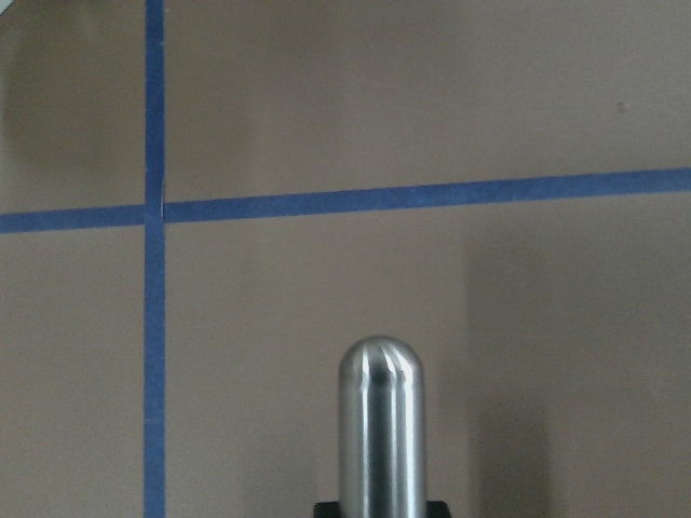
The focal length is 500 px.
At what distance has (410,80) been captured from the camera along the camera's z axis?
8.63 inches

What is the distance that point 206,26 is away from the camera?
236 mm

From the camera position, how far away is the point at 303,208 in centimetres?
21.9

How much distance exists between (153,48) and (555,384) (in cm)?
23.3

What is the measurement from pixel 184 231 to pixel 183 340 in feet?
0.159

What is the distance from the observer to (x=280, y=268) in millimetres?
217

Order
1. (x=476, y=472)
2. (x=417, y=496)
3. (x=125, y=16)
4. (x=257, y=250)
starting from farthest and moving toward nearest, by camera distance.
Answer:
(x=125, y=16) → (x=257, y=250) → (x=476, y=472) → (x=417, y=496)

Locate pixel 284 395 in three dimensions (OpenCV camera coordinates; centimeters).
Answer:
(-2.6, 5.6, 20.9)

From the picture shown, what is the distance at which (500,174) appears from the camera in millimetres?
209

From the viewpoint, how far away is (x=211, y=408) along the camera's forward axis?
0.213 m

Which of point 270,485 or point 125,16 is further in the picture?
point 125,16

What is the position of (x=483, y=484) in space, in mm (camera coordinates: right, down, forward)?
(53, 87, 196)

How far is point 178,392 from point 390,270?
105mm

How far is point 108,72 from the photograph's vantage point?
241 mm

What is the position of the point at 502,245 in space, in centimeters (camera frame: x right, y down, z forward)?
(6.4, -0.7, 20.5)

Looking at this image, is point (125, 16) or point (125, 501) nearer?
point (125, 501)

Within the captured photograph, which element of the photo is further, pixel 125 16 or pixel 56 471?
pixel 125 16

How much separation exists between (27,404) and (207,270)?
103 millimetres

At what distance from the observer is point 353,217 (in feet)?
0.707

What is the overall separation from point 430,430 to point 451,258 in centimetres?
7.0

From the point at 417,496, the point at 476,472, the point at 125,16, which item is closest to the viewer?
the point at 417,496

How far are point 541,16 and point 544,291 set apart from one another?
0.118m

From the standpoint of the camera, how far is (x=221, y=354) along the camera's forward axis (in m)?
0.216
